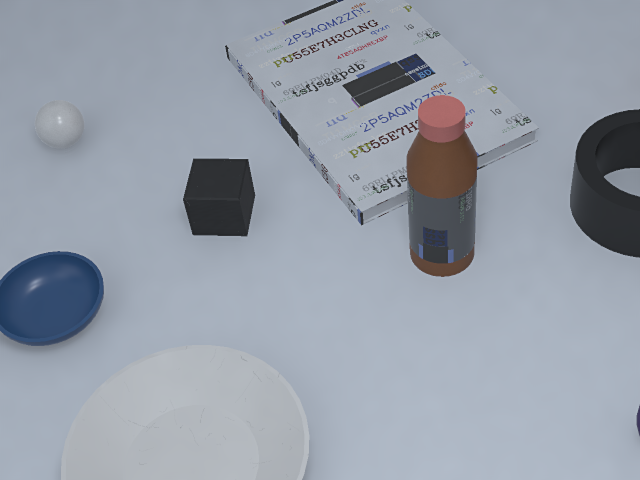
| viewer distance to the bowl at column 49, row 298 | 77.6 cm |
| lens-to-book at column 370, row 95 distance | 87.2 cm |
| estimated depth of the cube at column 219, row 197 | 77.3 cm |
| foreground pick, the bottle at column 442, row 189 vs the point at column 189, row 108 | the bottle at column 442, row 189 |
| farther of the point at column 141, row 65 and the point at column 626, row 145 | the point at column 141, row 65 |
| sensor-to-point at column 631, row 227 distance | 73.6 cm |
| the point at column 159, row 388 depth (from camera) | 70.6 cm |
